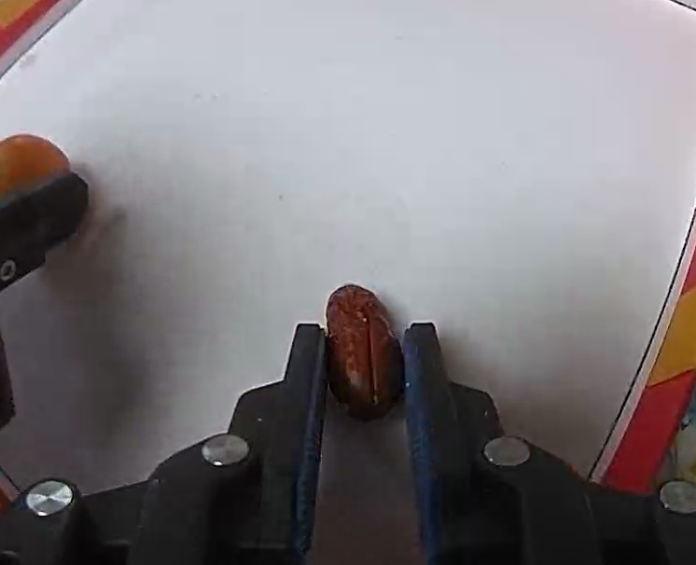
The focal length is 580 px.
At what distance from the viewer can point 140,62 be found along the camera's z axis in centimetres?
18.4

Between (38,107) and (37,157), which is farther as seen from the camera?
(38,107)

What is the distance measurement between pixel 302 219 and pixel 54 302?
7.5 centimetres

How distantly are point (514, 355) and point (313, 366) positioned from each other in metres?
0.049

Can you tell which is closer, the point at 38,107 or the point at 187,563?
the point at 187,563

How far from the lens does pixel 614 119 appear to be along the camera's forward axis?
150 mm

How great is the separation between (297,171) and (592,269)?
82 mm

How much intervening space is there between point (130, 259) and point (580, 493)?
0.126m

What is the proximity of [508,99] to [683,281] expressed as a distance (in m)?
0.072

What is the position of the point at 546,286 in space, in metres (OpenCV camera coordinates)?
(0.048, 0.002, 0.133)

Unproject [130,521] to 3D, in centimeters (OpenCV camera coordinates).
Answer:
(-3.1, 3.5, 7.3)

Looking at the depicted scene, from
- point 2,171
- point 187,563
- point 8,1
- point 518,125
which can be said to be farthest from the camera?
point 8,1

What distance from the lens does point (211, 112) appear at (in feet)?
0.552

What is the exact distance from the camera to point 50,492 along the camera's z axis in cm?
6.9

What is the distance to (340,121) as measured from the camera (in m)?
0.160

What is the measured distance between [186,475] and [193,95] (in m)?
0.133

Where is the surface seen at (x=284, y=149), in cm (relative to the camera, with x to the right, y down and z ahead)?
(-1.8, -3.7, 15.9)

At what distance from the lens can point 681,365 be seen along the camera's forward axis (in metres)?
0.100

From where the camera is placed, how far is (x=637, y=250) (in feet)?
0.438

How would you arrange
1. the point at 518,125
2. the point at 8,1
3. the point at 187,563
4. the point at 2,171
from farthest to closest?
the point at 8,1 → the point at 518,125 → the point at 2,171 → the point at 187,563

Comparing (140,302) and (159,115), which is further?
(159,115)

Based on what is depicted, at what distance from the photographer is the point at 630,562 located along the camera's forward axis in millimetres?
68

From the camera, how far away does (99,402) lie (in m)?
0.135
